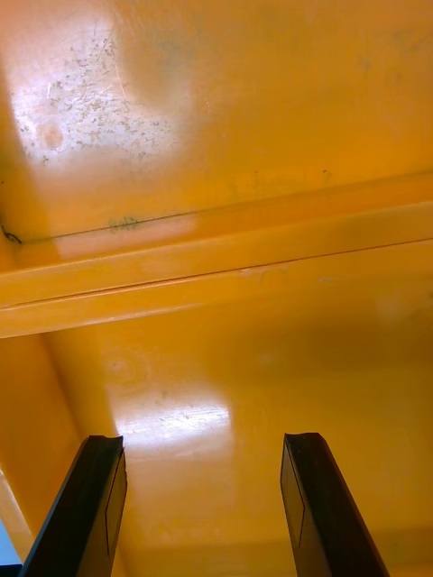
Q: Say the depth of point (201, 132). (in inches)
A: 7.6
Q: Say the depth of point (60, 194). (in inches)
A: 8.1
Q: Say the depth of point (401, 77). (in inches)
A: 7.1
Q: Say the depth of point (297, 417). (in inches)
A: 9.7
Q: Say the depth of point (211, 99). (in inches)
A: 7.4
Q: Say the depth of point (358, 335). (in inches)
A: 8.8
